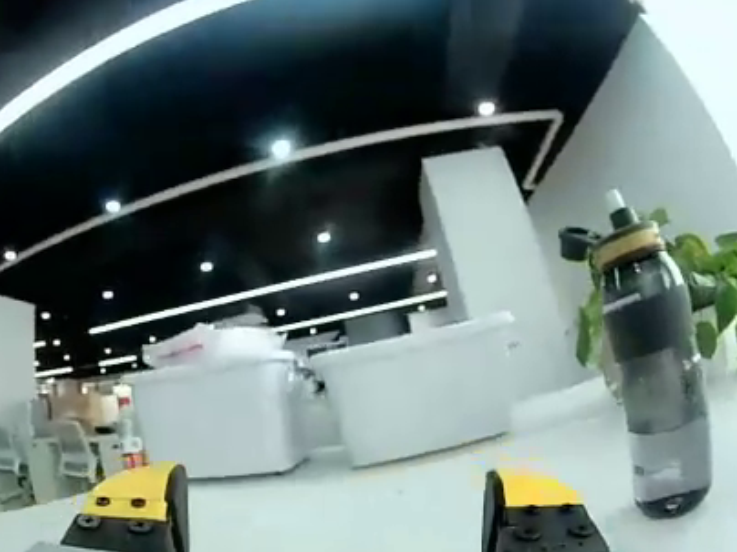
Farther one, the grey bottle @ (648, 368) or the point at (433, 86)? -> The point at (433, 86) is the farther one.
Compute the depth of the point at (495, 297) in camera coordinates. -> The camera is 2.71m from the point at (495, 297).
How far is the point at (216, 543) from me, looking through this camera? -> About 0.34m from the camera.
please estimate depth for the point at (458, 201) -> It's roughly 2.95m from the lens.
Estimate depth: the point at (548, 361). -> Around 2.54m.
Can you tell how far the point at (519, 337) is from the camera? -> It's 2.61m away.
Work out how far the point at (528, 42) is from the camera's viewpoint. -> It's roughly 2.19m from the lens.
